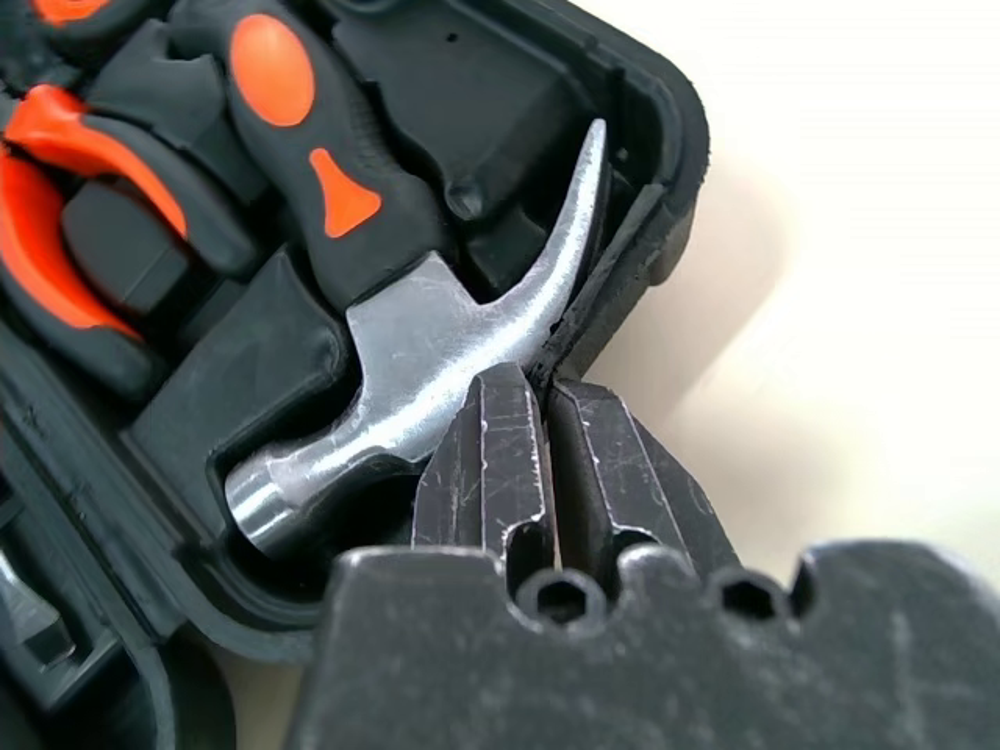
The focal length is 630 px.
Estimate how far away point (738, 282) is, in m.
0.143
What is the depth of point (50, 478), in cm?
12.1
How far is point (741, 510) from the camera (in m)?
0.126
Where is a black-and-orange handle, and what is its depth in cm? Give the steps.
Position in the image: (369, 219)
Edges: (256, 160), (363, 96)
Size in the image = √((363 − 256)² + (160 − 96)²) = 125 px
Actual size ≈ 2.3 cm
Depth = focal length × actual size / size in the image = 630 × 2.3 / 125 = 11.6 cm
